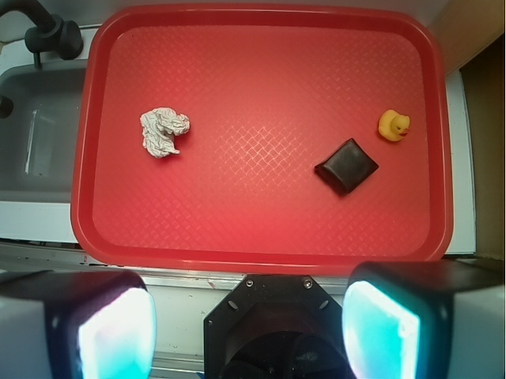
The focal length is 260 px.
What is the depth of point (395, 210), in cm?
28.3
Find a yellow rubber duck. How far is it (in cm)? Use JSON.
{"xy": [394, 125], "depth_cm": 27.6}
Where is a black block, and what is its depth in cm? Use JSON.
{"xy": [345, 166], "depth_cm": 27.3}
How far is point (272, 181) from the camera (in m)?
0.29
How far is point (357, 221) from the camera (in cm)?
28.4
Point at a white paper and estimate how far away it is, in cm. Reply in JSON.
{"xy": [164, 132], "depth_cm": 27.7}
